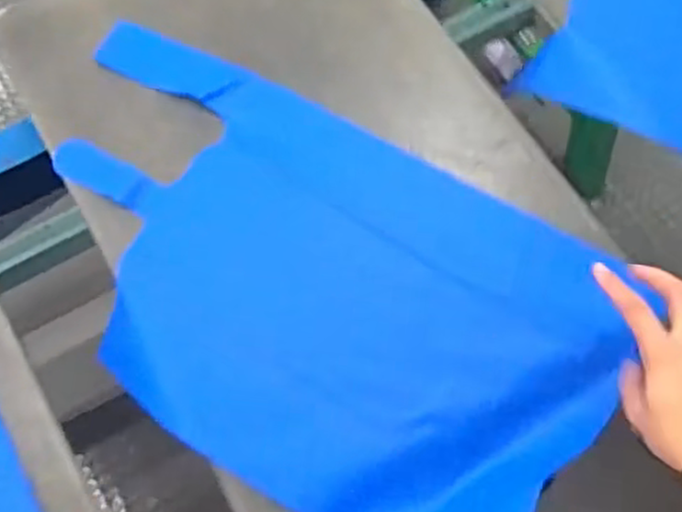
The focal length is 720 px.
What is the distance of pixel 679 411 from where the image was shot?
0.51 m

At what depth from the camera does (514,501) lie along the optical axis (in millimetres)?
551

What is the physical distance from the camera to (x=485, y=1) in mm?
1477

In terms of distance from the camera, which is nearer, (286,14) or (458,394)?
(458,394)

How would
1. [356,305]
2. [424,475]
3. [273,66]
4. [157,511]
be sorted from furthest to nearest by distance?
1. [157,511]
2. [273,66]
3. [356,305]
4. [424,475]

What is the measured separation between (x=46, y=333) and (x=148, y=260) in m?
0.92

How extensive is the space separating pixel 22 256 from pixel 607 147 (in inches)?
46.62

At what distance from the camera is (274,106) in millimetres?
702

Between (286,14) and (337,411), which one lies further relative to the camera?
(286,14)

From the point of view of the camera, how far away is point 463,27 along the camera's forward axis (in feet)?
4.93

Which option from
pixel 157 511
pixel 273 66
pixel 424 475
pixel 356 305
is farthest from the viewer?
pixel 157 511

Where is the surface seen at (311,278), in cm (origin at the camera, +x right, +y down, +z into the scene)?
(-2.8, 2.1, 66.7)

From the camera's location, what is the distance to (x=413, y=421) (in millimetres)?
606

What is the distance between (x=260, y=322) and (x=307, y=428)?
0.11 metres

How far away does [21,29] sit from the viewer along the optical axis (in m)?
0.73

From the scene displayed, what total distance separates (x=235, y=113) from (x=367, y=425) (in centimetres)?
32.4

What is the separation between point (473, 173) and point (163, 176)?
0.29 m

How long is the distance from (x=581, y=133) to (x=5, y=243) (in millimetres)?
1161

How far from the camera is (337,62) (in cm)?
74.4

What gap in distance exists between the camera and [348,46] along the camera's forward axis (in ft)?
2.45

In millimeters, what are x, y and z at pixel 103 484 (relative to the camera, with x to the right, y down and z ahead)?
(-456, 439, 1351)

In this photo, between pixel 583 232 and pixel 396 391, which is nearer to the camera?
pixel 396 391

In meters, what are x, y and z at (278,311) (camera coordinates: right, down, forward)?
(-0.057, 0.051, 0.661)
